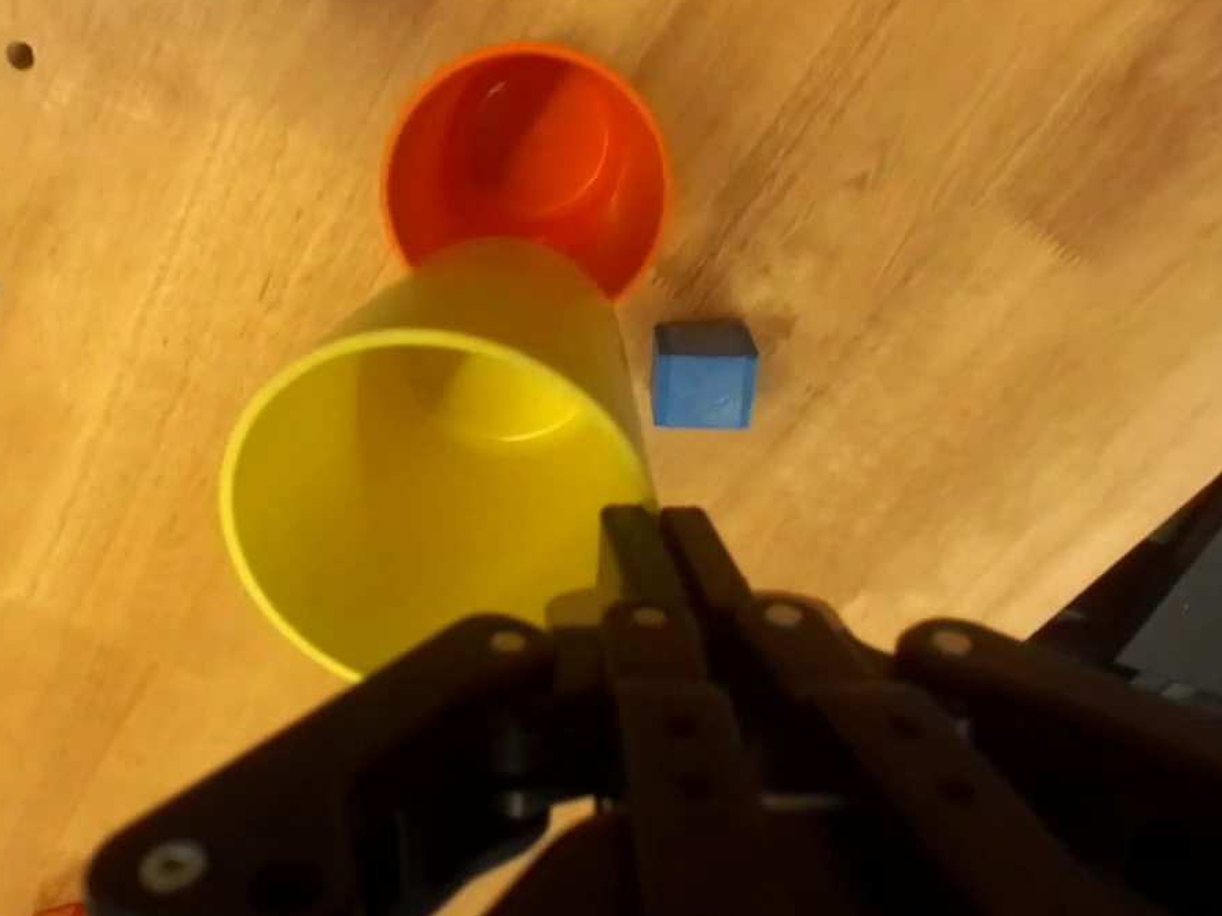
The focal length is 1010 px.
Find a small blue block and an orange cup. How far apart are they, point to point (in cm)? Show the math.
Small blue block: at (706, 352), depth: about 34.4 cm
Orange cup: at (529, 153), depth: about 33.8 cm
Gap across the image: about 9.0 cm
Depth gap = 34.4 - 33.8 = 0.6 cm
Distance = sqrt(gap across the image^2 + depth gap^2) = sqrt(9.0^2 + 0.6^2) = 9.0 cm
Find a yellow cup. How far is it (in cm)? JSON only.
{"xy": [431, 462], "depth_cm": 24.1}
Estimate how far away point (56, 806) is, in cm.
52.3
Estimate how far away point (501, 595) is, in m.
0.215
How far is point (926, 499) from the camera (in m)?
0.392
